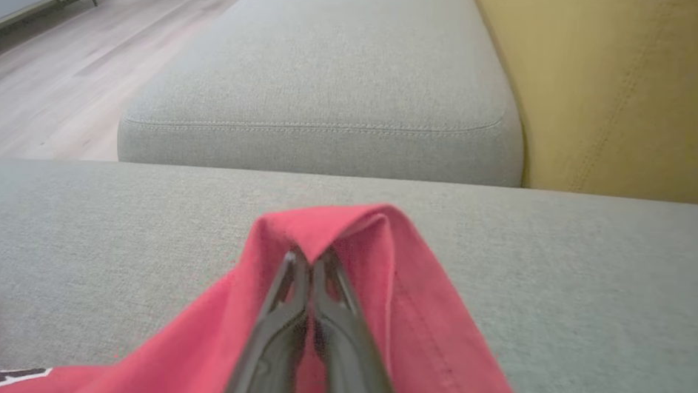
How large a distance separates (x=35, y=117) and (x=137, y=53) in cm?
60.6

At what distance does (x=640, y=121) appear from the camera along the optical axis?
34.5cm

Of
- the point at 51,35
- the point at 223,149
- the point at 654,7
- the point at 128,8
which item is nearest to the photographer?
the point at 654,7

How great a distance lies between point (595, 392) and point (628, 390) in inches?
0.62

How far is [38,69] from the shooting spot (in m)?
1.62

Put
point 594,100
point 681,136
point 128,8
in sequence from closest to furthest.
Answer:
point 681,136, point 594,100, point 128,8

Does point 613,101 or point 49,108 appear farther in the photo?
point 49,108

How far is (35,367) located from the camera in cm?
16.6

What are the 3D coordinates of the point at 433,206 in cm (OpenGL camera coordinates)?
(6.1, -0.8, -27.7)

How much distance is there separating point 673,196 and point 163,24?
2.37 meters

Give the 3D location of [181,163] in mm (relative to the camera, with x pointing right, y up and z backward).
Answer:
(-225, 44, -475)

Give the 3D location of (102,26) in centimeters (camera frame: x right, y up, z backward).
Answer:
(-147.9, 103.2, -209.8)

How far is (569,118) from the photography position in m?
0.40

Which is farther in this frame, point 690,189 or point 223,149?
point 223,149

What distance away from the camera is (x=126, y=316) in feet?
0.63

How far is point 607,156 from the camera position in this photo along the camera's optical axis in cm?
37.7

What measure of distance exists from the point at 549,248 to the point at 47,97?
5.926 ft

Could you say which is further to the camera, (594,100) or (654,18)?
(594,100)

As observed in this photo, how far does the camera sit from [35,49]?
6.129ft

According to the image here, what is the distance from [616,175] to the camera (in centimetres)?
37.9

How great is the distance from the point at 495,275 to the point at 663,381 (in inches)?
3.37

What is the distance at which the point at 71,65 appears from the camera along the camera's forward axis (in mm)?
1623

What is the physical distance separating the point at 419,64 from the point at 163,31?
1.93m
